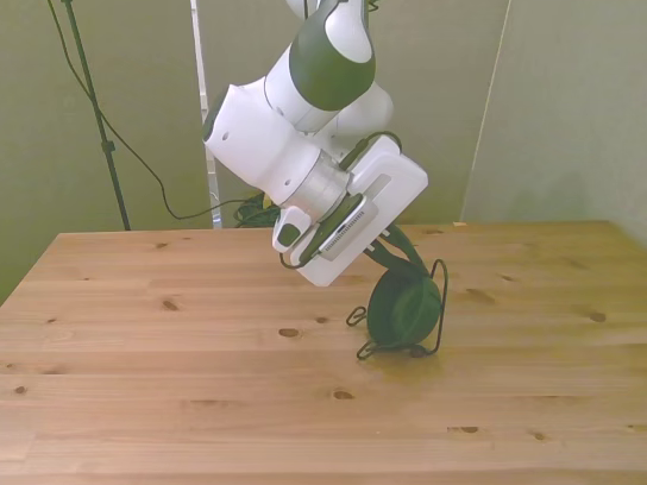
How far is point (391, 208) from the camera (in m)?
0.568
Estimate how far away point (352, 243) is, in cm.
59.4
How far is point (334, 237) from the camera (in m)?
0.592
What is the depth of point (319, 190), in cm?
53.9
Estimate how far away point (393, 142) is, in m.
0.546
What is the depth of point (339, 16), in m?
0.501
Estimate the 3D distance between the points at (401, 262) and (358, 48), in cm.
26.5
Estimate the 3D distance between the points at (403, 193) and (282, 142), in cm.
15.8
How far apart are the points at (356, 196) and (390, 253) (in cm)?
9.4
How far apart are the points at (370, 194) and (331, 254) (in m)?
0.092
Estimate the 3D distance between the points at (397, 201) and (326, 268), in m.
0.123
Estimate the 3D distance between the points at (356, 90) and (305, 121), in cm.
7.3
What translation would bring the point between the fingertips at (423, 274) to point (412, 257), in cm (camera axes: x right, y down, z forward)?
-2.3, -2.2, -2.3
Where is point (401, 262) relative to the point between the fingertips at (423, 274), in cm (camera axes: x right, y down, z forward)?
-3.5, -1.6, -1.8
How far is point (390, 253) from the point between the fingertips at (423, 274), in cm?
6.2
